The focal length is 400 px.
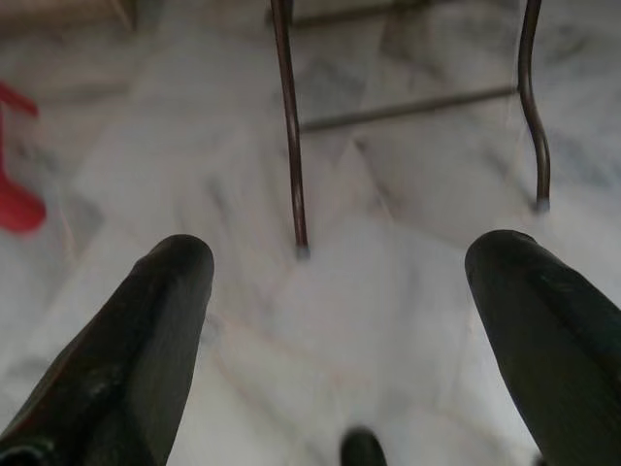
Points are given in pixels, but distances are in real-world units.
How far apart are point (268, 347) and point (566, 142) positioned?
2.460 feet

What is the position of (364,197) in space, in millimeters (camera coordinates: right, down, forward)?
(104, -70, 812)

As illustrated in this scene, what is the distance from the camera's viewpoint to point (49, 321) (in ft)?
2.574

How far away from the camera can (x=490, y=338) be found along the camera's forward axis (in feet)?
0.303

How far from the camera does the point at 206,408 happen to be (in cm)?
65.9

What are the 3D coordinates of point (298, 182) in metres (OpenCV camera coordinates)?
(-0.028, -0.093, 0.747)

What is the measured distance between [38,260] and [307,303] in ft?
1.887

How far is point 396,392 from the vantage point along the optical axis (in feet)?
2.128

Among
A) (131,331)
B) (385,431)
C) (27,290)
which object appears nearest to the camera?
(131,331)

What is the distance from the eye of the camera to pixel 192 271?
8.7 cm

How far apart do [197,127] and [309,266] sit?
1.350 ft

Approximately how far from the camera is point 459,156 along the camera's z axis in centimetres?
84.3

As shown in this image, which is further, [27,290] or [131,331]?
[27,290]

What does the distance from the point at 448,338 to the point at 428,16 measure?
76.0 centimetres

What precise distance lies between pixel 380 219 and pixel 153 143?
0.524 metres

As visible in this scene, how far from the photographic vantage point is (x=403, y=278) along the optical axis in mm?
735

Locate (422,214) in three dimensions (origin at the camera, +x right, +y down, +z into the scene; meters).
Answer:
(0.218, -0.035, 0.795)

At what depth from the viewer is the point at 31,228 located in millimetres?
840

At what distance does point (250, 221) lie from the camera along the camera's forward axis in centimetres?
79.6

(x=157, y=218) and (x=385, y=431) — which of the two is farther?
(x=157, y=218)

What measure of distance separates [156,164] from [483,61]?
2.520 feet

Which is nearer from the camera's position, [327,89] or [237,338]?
[237,338]

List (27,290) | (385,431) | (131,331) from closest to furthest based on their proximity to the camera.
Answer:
(131,331) < (385,431) < (27,290)
